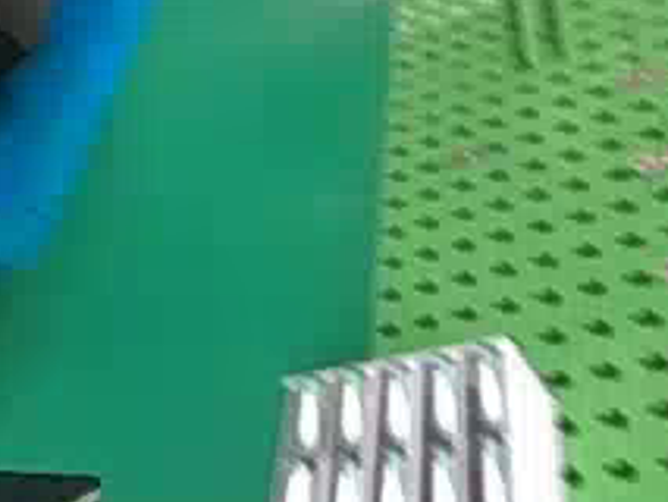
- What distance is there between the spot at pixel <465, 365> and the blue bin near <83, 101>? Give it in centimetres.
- Approximately 35.7 cm.
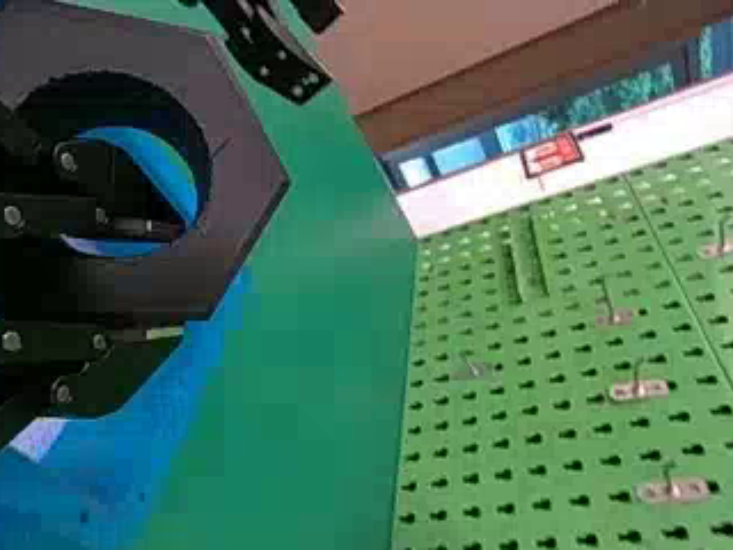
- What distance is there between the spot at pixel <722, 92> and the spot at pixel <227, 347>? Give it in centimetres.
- Approximately 145.3 cm.
